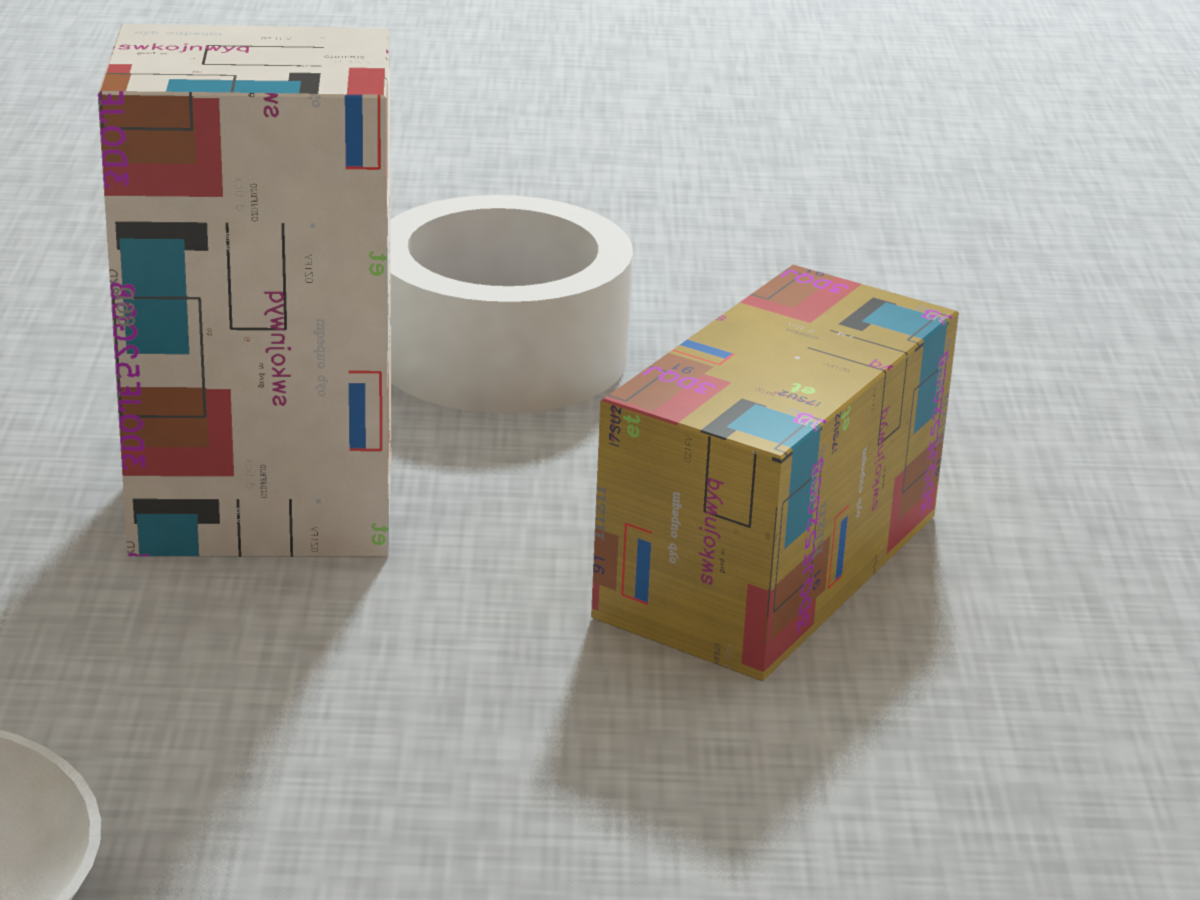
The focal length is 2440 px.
How far from the camera would you say the box at 770,467 is (cm)?
It's 75.5 cm away.
Which one is more in the foreground, the point at 683,525 or the point at 564,274?
The closer one is the point at 683,525.
I need the actual distance from the box at 770,467 to the point at 513,510, not the on-screen one. (in cm)
I'd say 15.4 cm.
How distant is the point at 345,184 from the point at 410,59 (cm)?
It's about 52.6 cm.
Which is at less depth: the point at 410,59 or the point at 345,184?
The closer one is the point at 345,184.
Of the point at 29,838 and the point at 554,60, which is a longer way from the camera?
Looks like the point at 554,60.
Say the depth of the point at 513,510. (in cm)
Approximately 88.3 cm.
